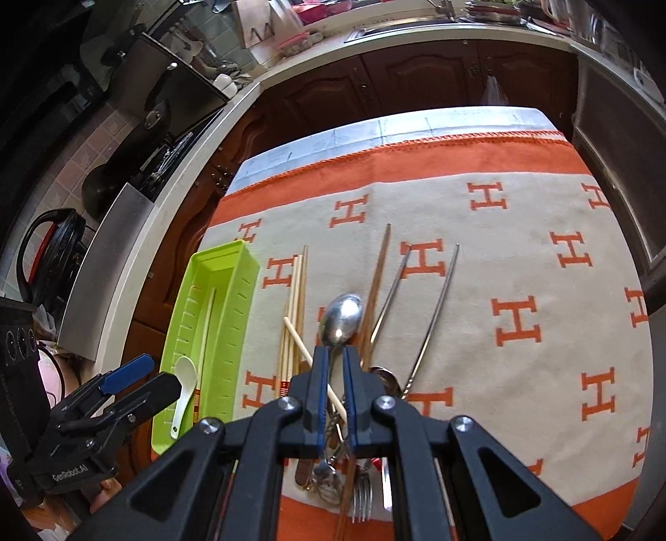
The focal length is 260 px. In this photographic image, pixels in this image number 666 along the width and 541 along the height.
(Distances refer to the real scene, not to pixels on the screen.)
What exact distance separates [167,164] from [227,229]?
40.2 centimetres

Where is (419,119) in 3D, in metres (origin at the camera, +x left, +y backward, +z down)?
(-0.150, -0.357, -0.293)

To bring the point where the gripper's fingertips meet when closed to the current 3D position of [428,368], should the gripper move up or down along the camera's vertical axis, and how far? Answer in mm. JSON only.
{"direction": "down", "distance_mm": 34}

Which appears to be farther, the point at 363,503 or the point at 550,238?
the point at 550,238

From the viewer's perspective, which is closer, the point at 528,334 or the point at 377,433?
the point at 377,433

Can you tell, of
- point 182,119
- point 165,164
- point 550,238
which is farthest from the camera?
point 182,119

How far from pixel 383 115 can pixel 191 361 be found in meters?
0.878

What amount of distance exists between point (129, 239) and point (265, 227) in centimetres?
30.7

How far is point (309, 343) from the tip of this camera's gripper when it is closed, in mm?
135

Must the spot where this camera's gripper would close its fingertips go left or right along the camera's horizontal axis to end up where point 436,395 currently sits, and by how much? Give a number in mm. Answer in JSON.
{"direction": "right", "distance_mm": 85}

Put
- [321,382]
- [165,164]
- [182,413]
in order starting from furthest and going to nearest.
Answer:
[165,164] → [182,413] → [321,382]

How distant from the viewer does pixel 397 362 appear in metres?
0.214

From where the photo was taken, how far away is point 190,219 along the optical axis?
48.7 centimetres

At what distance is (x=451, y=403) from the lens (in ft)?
0.589

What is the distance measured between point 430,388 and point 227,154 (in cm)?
69.0

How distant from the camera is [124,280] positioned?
13.48 inches

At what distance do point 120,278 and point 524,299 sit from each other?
0.607 meters

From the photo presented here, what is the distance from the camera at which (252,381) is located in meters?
0.264

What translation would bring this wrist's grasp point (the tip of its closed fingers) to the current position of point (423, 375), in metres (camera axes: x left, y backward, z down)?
(-0.076, -0.071, 0.039)

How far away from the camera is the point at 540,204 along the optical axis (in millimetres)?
211

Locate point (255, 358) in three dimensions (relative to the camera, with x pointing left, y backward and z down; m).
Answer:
(0.091, -0.277, 0.083)

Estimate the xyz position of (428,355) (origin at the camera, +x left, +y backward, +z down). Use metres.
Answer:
(-0.083, -0.206, 0.059)

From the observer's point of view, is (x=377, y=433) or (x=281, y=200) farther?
(x=281, y=200)

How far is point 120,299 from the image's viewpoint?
32.5cm

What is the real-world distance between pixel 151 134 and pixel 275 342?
670mm

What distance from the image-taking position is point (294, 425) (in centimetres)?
7.0

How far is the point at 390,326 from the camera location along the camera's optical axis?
0.759ft
